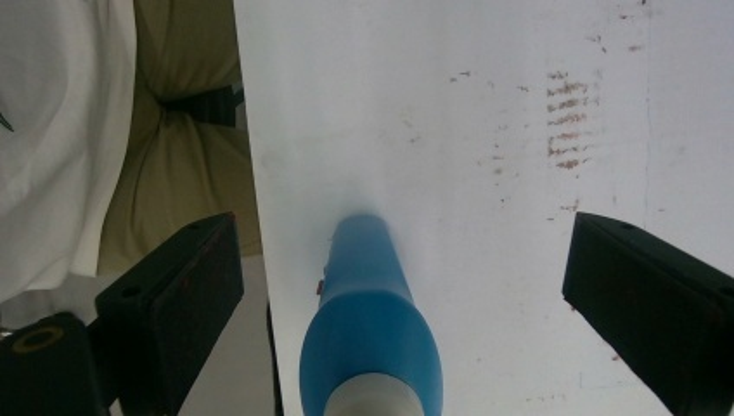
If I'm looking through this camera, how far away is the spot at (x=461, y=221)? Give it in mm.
292 mm
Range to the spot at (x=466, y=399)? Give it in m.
0.316 m
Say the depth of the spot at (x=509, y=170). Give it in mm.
286 mm
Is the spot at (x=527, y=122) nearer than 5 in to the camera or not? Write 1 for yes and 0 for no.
0
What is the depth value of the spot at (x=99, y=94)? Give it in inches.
12.7 in
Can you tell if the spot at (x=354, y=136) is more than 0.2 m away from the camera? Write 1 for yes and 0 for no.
1
